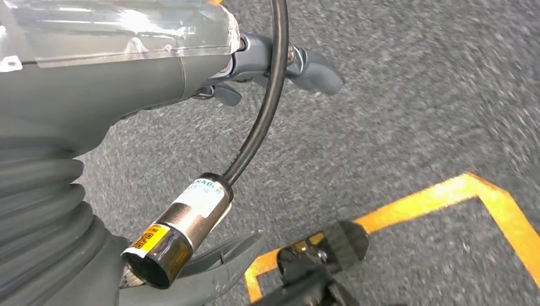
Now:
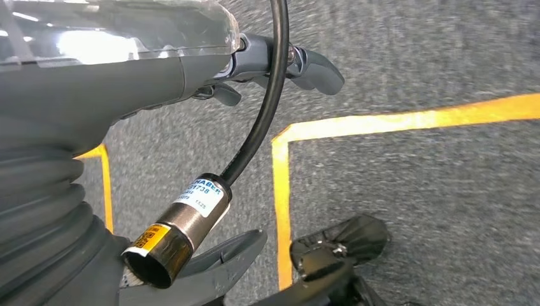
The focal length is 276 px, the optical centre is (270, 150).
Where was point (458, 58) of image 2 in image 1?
[446, 73]
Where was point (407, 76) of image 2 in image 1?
[397, 88]
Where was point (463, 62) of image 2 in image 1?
[450, 77]
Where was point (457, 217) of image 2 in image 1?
[437, 226]
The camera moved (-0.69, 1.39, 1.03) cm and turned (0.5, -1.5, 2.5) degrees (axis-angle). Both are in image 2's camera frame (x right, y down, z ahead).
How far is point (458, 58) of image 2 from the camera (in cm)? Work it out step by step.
In image 1: (446, 73)
Lens distortion: small
Corrected for the turn = (446, 73) rotated by (-0.5, 1.5, -2.5) degrees = (452, 66)
Disparity in y = 66 - 58 = 8 px, too small to triangulate
Estimated depth ≈ 59.2 cm
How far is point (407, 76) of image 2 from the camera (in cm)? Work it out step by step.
In image 1: (397, 88)
Lens distortion: small
Corrected for the turn = (397, 88) rotated by (-0.5, 1.5, -2.5) degrees = (403, 84)
Disparity in y = 84 - 76 = 8 px, too small to triangulate
Estimated depth ≈ 63.1 cm
